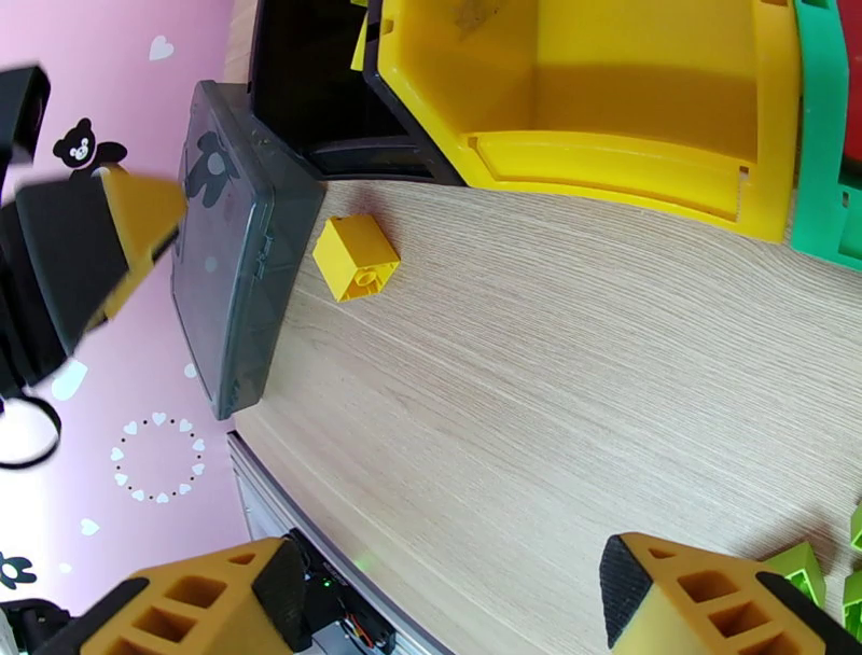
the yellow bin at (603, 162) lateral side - Right.
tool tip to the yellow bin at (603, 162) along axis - 75 mm.
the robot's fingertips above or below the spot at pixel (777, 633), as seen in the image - Above.
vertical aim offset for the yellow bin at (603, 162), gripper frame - Up: 76 mm.
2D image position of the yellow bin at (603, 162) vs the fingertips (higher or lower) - Higher.
